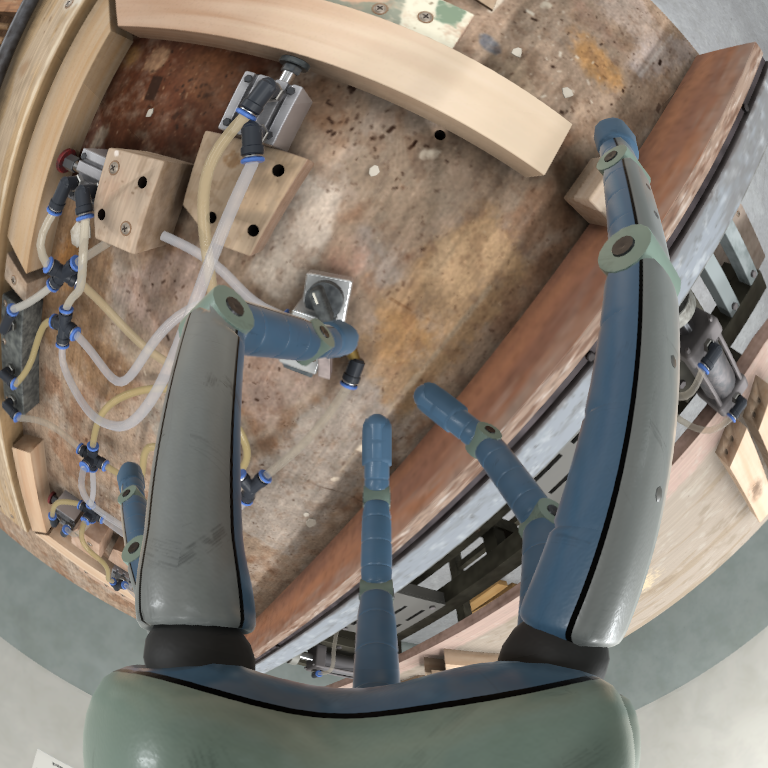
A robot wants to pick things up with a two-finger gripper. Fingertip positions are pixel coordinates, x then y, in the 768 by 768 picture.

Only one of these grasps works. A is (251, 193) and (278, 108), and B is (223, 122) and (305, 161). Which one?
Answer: B

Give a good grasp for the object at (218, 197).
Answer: [[235, 99], [310, 145]]

